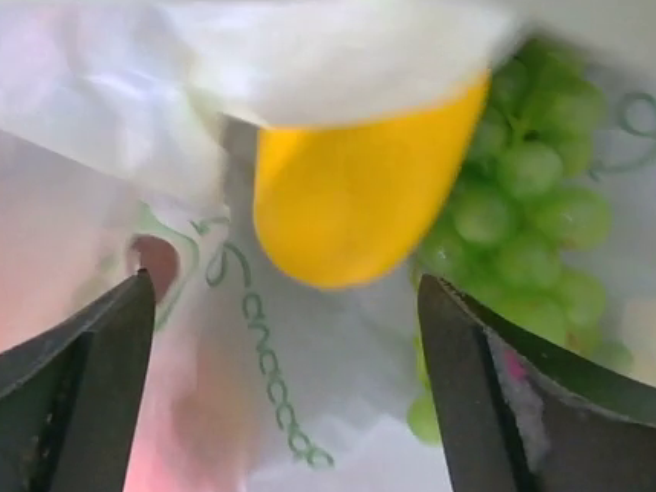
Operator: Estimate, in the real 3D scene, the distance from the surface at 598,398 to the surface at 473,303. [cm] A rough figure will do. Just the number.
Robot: 5
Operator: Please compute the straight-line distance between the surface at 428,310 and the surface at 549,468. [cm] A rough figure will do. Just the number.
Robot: 6
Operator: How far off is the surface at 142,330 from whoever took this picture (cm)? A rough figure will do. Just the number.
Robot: 13
